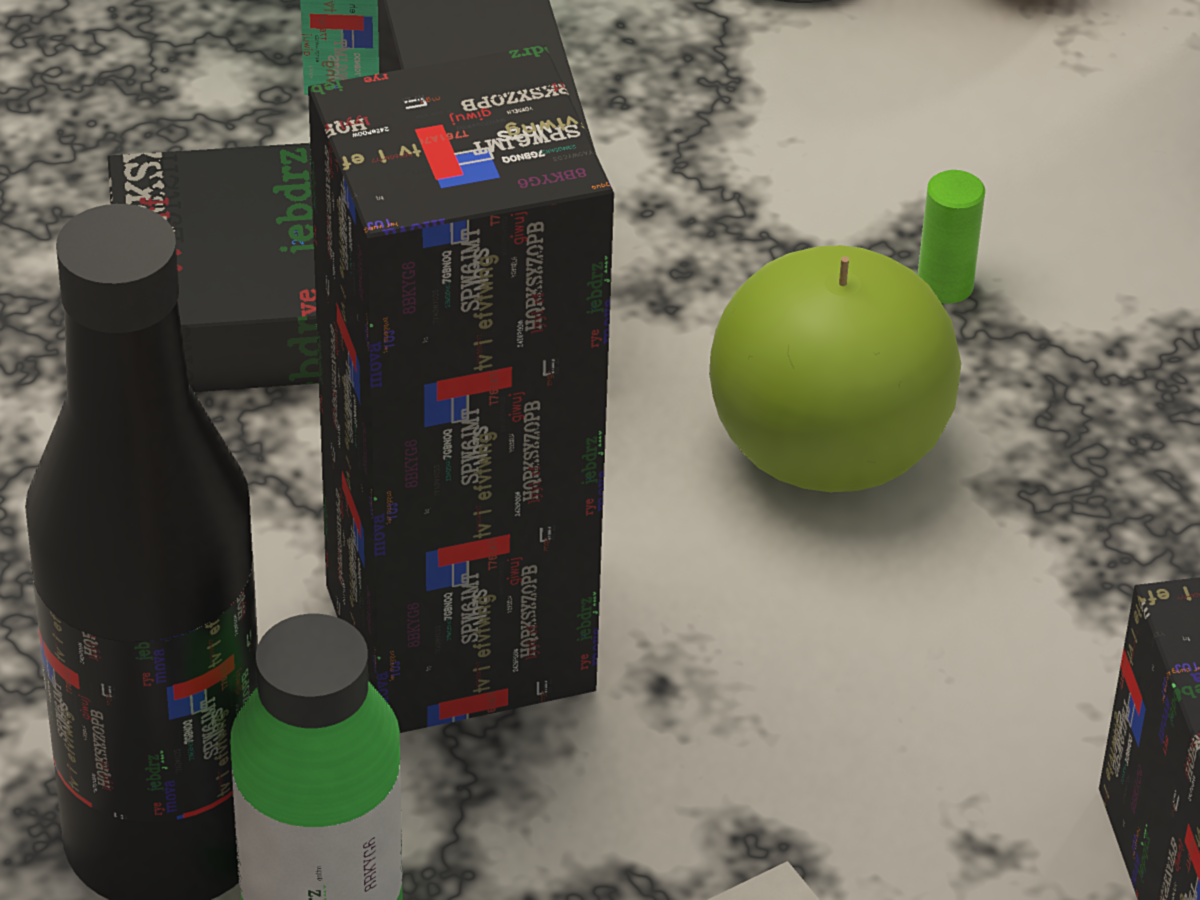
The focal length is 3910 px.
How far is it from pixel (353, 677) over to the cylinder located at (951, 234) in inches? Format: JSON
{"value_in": 13.2}
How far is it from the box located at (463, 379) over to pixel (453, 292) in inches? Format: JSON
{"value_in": 1.3}
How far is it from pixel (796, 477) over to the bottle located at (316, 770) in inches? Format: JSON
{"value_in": 9.2}
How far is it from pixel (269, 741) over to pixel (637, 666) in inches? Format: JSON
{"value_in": 6.9}
